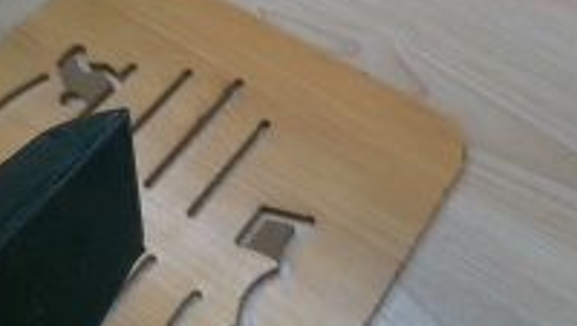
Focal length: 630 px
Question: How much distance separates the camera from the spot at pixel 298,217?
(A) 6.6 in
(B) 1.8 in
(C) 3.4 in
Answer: (A) 6.6 in

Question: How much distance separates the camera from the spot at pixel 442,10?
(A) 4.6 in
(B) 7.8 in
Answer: (B) 7.8 in

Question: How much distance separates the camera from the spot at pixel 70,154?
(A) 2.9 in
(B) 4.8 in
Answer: (A) 2.9 in

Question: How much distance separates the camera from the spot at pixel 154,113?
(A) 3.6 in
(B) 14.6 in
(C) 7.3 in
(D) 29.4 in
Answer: (C) 7.3 in

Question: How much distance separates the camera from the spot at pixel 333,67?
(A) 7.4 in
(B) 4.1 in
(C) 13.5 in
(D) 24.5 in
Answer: (A) 7.4 in

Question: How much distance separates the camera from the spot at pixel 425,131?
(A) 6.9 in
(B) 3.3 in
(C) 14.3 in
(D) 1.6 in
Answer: (A) 6.9 in

